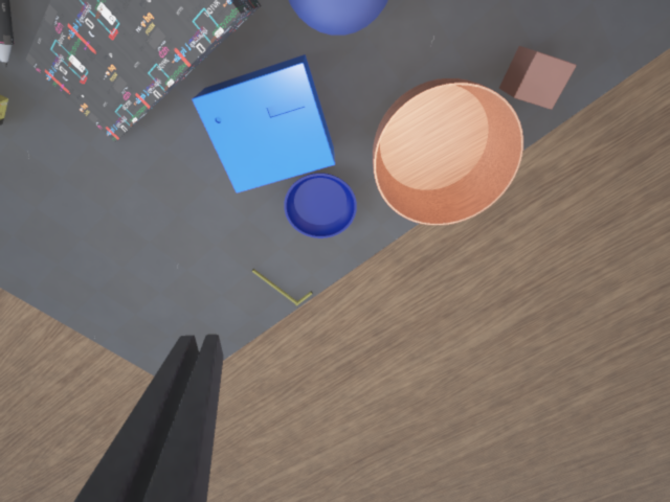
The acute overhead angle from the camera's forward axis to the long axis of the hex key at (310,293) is 41°.
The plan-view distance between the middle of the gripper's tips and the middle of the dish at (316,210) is 101 mm.
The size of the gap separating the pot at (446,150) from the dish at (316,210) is 29 mm.
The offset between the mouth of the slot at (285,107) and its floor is 3 mm.
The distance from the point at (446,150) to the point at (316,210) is 129 mm.
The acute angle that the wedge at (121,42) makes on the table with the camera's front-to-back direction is 55°.
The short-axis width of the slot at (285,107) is 8 mm.
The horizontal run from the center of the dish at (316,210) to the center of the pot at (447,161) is 114 mm.
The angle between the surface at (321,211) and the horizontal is 0°.
